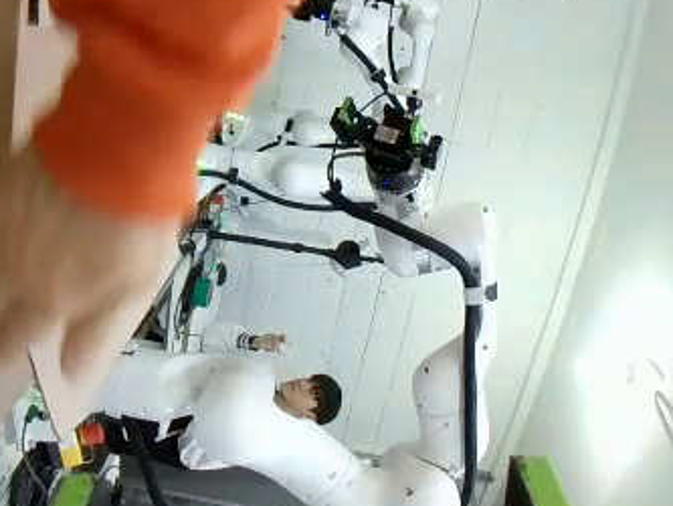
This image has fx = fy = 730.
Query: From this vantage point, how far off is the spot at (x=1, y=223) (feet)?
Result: The spot at (x=1, y=223) sits about 1.0 ft away.
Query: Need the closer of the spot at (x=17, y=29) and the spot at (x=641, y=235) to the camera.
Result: The spot at (x=17, y=29) is closest.
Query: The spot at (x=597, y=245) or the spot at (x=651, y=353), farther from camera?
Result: It's the spot at (x=597, y=245).
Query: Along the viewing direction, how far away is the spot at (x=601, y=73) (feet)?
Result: 10.4 ft.
